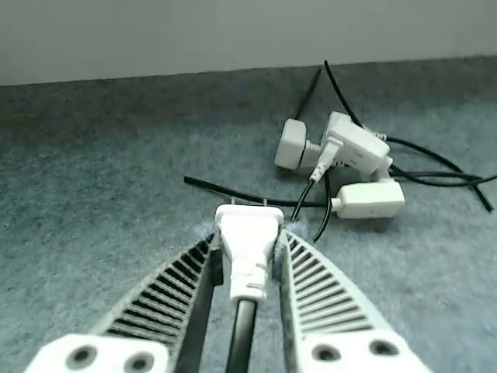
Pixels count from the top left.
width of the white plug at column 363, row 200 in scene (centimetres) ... 2.9
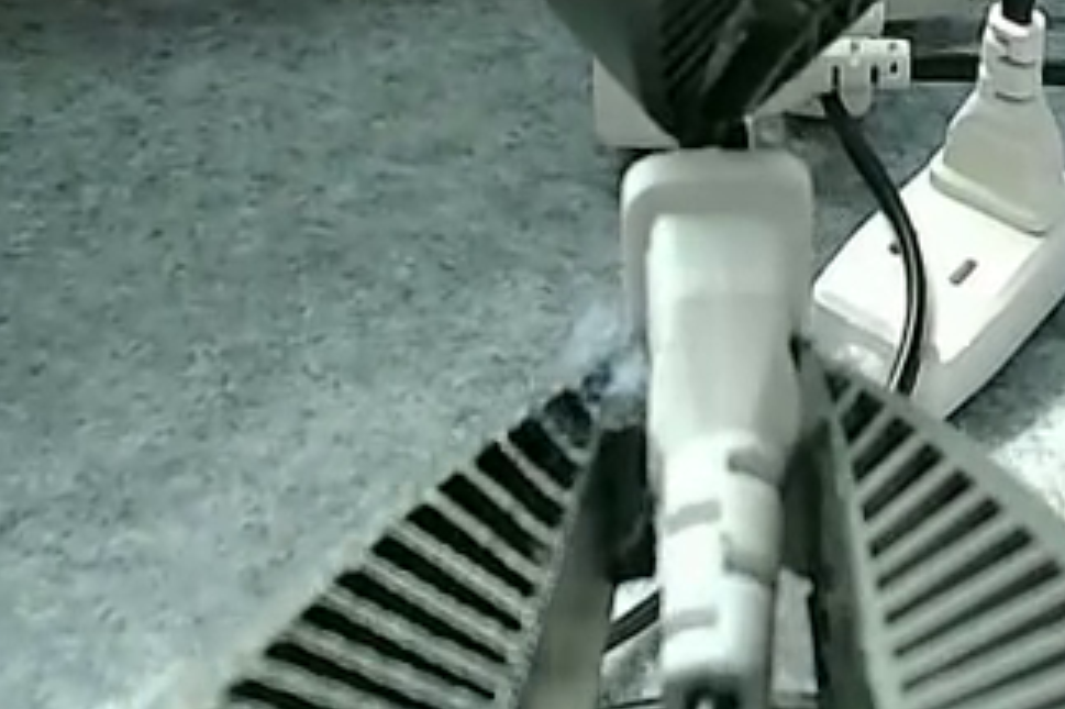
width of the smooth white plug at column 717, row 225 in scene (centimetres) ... 1.2
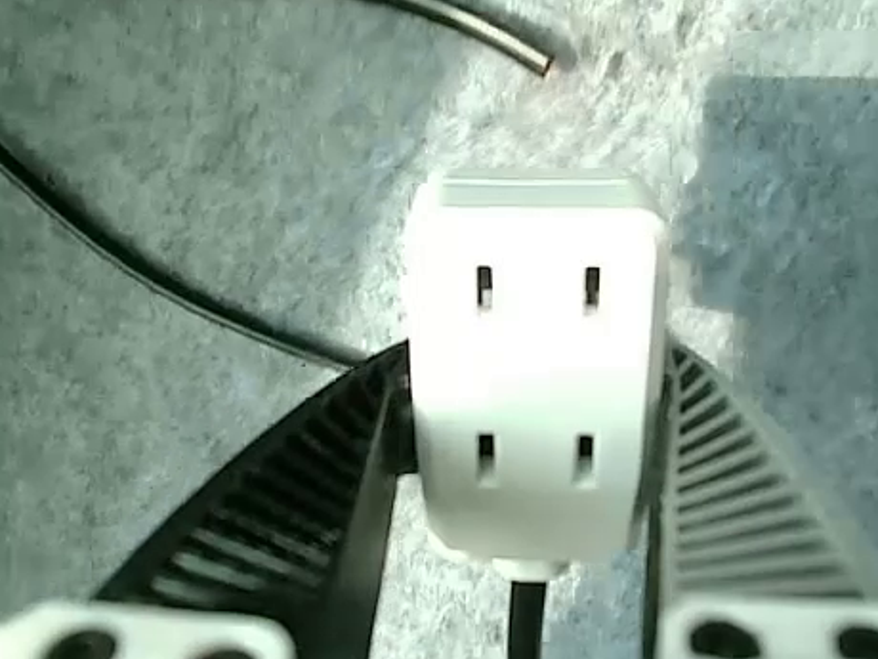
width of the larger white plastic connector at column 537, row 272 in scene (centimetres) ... 3.3
